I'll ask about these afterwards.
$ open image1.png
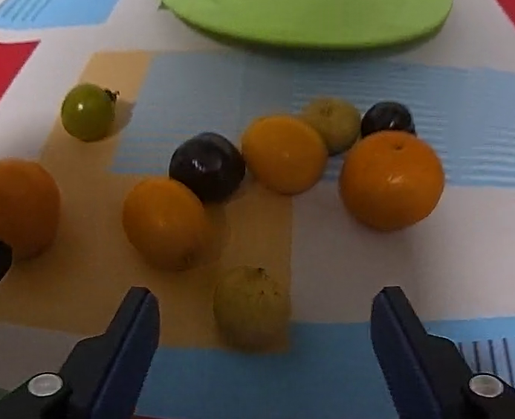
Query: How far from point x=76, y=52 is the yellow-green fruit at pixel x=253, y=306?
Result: Somewhere around 22 cm.
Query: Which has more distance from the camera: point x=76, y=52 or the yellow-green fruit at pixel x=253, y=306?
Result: My answer is point x=76, y=52.
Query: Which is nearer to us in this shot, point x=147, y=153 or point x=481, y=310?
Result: That's point x=481, y=310.
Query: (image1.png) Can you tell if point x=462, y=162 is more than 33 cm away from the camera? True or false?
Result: False.
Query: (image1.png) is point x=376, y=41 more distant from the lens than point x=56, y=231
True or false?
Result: True.
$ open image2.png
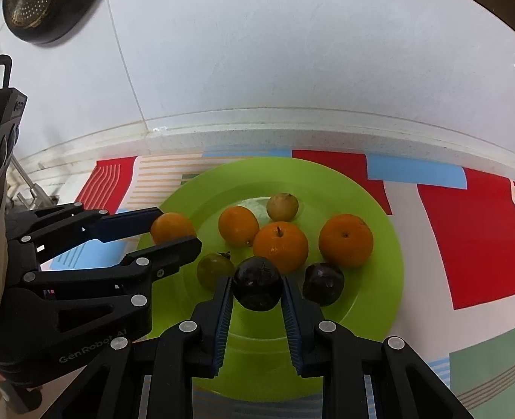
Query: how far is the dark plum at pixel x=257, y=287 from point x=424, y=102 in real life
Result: 27 cm or so.
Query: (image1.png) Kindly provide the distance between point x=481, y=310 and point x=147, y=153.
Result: About 17 cm.
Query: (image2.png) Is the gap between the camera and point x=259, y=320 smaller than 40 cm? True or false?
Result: True.
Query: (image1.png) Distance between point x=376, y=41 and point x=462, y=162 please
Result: It comes to 9 cm.
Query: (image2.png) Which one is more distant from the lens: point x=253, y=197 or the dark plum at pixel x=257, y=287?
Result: Point x=253, y=197 is farther.
